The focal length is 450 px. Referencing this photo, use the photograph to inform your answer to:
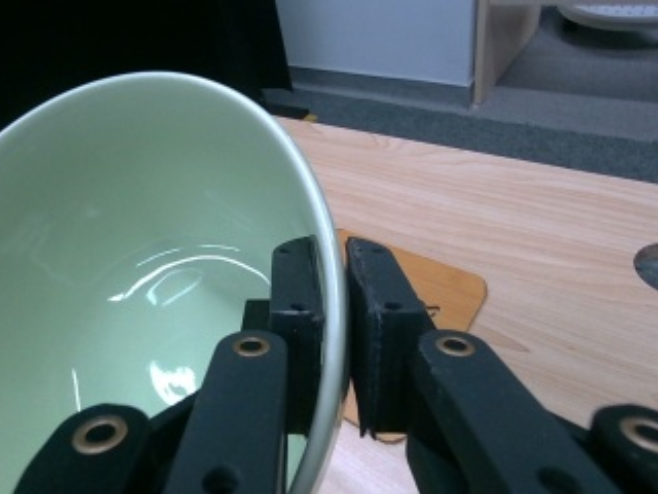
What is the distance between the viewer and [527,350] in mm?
292

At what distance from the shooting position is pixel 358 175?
44.3 cm

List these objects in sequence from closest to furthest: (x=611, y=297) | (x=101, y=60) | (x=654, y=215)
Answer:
(x=611, y=297), (x=654, y=215), (x=101, y=60)

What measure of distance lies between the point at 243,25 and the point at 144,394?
1.541 metres

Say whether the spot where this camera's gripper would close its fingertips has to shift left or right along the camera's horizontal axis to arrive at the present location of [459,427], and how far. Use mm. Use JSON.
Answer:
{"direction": "right", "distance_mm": 17}

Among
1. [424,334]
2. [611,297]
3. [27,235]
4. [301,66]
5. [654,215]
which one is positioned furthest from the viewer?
[301,66]

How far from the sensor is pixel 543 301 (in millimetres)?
315

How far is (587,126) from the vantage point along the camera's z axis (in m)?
1.368

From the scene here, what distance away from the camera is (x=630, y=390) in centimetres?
26.7

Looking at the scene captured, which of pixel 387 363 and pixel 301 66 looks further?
pixel 301 66

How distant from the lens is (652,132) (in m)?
1.300

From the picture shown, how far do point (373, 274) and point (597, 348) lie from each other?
26.1 cm

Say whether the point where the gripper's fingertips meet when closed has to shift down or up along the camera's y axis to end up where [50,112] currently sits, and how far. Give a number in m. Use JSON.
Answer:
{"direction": "up", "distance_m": 0.048}

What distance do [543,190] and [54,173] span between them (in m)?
0.367

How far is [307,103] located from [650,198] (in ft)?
5.055

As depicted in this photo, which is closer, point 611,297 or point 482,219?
point 611,297

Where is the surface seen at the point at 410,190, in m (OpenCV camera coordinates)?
(0.073, -0.052, 0.416)

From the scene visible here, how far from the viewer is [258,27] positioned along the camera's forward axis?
57.02 inches

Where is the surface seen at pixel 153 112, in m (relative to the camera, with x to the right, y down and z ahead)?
(-0.054, -0.041, 0.132)

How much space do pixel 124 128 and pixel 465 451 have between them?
13.4cm

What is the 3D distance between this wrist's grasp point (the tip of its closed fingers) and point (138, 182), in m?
0.087

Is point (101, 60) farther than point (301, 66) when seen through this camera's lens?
No

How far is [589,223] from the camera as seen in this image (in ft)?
1.166

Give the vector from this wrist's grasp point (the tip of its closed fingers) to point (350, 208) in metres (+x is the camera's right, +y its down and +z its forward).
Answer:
(0.020, -0.041, 0.299)

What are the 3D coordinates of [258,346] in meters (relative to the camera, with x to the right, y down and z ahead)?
(-0.011, 0.015, 0.067)

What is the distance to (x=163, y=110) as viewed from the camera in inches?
5.11

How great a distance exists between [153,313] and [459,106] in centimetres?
157.4
